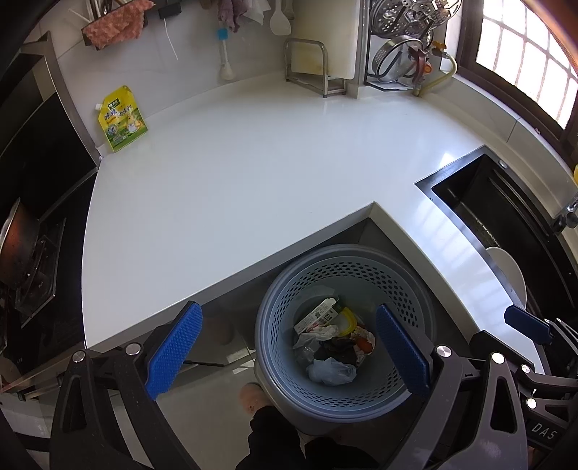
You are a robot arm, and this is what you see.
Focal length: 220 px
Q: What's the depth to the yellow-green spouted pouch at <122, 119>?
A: roughly 42.8cm
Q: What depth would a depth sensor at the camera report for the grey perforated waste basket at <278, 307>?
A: roughly 33.9cm
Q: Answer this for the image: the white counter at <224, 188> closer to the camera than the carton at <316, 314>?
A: yes
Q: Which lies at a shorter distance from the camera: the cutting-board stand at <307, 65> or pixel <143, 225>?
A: pixel <143, 225>
